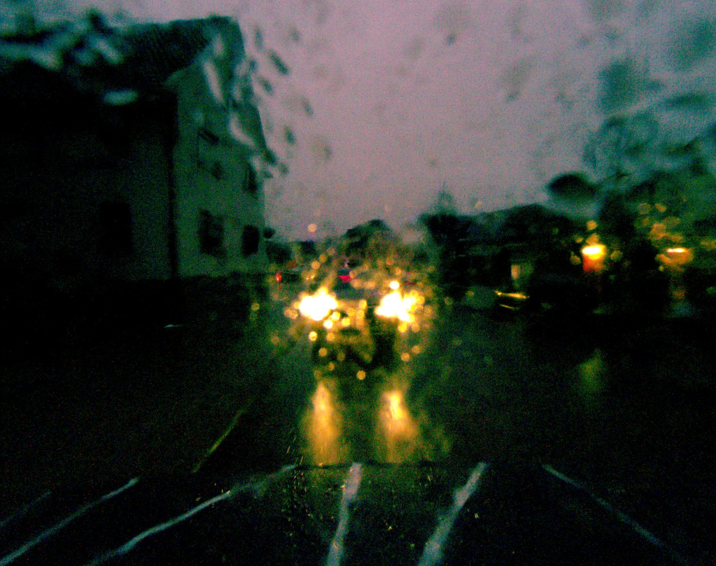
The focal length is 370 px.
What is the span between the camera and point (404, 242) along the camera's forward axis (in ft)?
258

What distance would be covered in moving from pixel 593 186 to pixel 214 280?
11.8m

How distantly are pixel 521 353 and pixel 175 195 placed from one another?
32.3 feet

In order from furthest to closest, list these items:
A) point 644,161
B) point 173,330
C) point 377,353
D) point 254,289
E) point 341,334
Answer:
point 254,289 → point 173,330 → point 644,161 → point 377,353 → point 341,334

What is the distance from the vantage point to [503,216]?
183 ft

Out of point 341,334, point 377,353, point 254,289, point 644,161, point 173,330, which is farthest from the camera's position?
point 254,289

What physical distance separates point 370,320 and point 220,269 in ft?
27.3

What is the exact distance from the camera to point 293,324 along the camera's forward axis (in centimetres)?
1218

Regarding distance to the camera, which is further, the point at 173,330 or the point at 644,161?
the point at 173,330

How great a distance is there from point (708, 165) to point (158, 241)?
31.8 metres

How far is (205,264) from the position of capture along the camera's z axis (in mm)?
12248

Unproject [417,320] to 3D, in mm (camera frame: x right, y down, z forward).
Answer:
(1945, 1260, 12285)

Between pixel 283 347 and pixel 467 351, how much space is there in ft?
12.9

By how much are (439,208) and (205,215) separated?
14.8 meters

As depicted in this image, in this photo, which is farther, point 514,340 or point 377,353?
point 514,340

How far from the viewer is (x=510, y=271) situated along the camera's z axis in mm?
22192

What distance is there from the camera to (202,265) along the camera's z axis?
12061 millimetres

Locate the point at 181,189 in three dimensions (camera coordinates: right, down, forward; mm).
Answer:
(-5193, -2708, 10797)

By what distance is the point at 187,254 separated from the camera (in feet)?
36.4

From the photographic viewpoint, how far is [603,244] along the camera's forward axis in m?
16.4

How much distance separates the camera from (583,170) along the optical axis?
981cm

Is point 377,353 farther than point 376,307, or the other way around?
point 377,353

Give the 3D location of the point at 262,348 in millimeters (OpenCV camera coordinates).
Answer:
(-2120, 1444, 8170)
